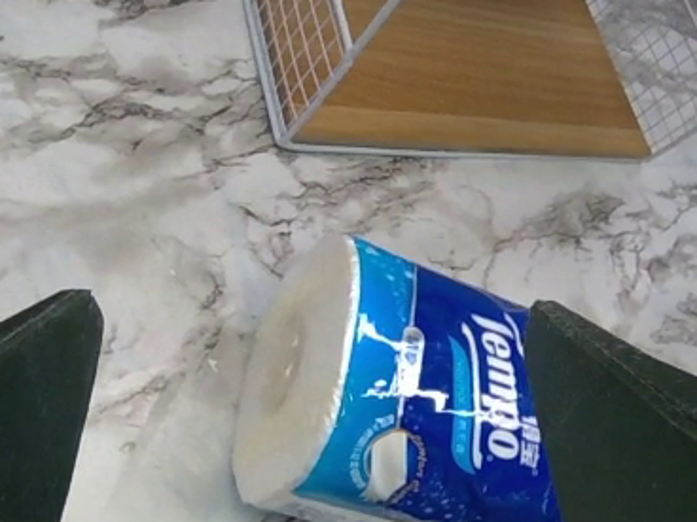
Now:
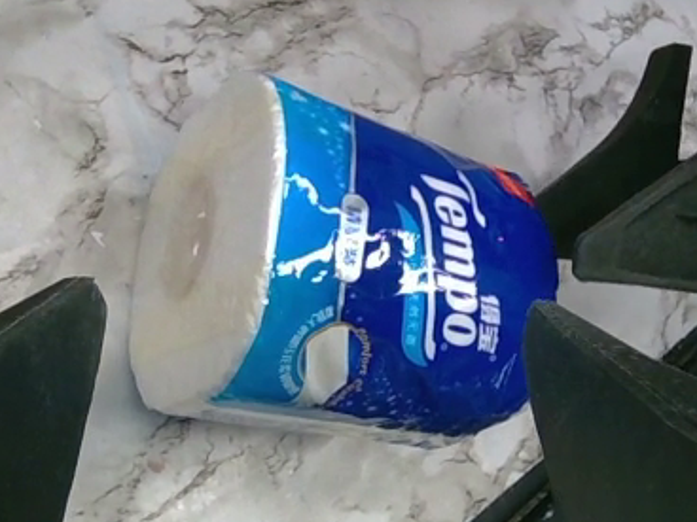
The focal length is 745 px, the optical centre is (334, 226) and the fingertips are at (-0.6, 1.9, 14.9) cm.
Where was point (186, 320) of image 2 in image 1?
[278, 427]
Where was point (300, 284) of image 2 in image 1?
[367, 396]
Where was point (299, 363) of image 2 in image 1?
[365, 461]
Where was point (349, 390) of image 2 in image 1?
[408, 490]
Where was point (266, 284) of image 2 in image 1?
[340, 394]
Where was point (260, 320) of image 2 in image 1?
[334, 422]
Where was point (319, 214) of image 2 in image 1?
[384, 342]
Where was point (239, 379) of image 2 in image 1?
[317, 471]
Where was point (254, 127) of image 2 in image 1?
[336, 273]
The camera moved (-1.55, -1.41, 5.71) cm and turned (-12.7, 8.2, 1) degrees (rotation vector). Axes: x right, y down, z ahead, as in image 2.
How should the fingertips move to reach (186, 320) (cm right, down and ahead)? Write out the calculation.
Match in image 1: (278, 427)
Lens distortion: small
Without the rotation = (278, 427) rotated by (12.7, -8.2, -1) degrees = (174, 261)
Shift in y = 261 - 320 = -59 px
Pixels from centre = 261 - 226 = 35 px
Depth = (focal length * move down - pixels from centre * move ahead) / shift = (745 * (-1.41) - 35 * 5.71) / (-59) = (-1050.45 - 199.85) / (-59) = -1250.3 / (-59) = 21.2 cm
Right of the camera = (x - centre x) * depth / focal length = (186 - 334) * 21.2 / 745 = -4.2 cm
Down from the camera = (y - centre y) * depth / focal length = (320 - 226) * 21.2 / 745 = 2.7 cm
From the fingertips = (right, down, depth) - fingertips = (-4.2, 2.7, 21.2) - (-0.6, 1.9, 14.9) = (-3.6, 0.8, 6.3) cm
Between the fingers? no
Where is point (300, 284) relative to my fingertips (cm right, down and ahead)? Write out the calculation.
Match in image 1: (367, 396)
Lens distortion: small
Without the rotation = (367, 396) rotated by (12.7, -8.2, -1) degrees = (262, 228)
Shift in y = 228 - 284 = -56 px
Pixels from centre = 228 - 226 = 2 px
Depth = (focal length * move down - pixels from centre * move ahead) / shift = (745 * (-1.41) - 2 * 5.71) / (-56) = (-1050.45 - 11.42) / (-56) = -1061.87 / (-56) = 19.0 cm
Right of the camera = (x - centre x) * depth / focal length = (300 - 334) * 19.0 / 745 = -0.9 cm
Down from the camera = (y - centre y) * depth / focal length = (284 - 226) * 19.0 / 745 = 1.5 cm
From the fingertips = (right, down, depth) - fingertips = (-0.9, 1.5, 19.0) - (-0.6, 1.9, 14.9) = (-0.3, -0.4, 4.1) cm
Between the fingers? no
